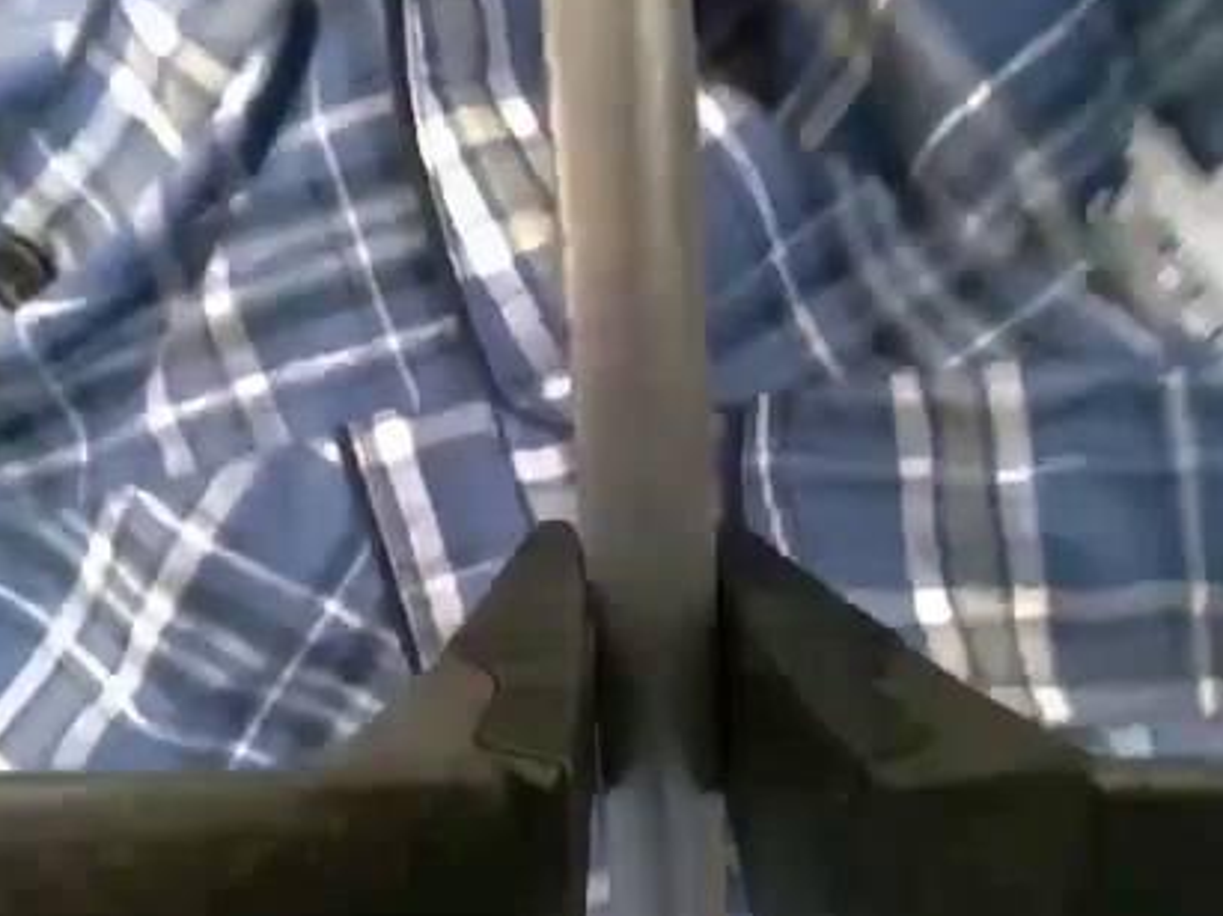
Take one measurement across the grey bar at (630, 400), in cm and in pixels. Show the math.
True size: about 1.2 cm
Opposite edges: (576, 403), (707, 396)
Size in the image = sqrt((707 - 576)^2 + (403 - 396)^2) = 131 px
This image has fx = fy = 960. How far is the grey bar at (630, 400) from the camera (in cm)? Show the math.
Distance = focal length * true size / size in the image = 960 * 1.2 / 131 = 8.8 cm
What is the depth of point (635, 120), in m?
0.079
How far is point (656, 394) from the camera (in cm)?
8.3
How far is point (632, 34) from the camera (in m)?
0.077
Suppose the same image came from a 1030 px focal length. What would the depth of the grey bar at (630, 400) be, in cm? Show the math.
Distance = focal length * true size / size in the image = 1030 * 1.2 / 131 = 9.4 cm
